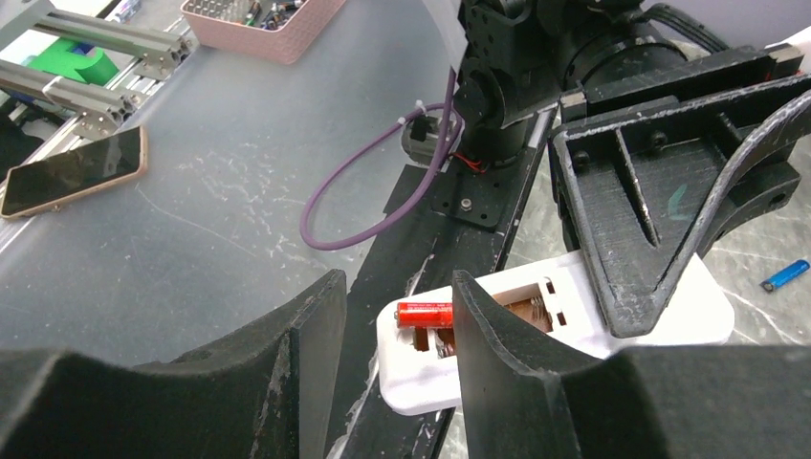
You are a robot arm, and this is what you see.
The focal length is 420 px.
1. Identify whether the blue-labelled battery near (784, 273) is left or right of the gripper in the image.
Right
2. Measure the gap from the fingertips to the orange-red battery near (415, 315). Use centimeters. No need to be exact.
2cm
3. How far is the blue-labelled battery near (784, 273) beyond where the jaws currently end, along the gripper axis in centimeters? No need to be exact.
12cm
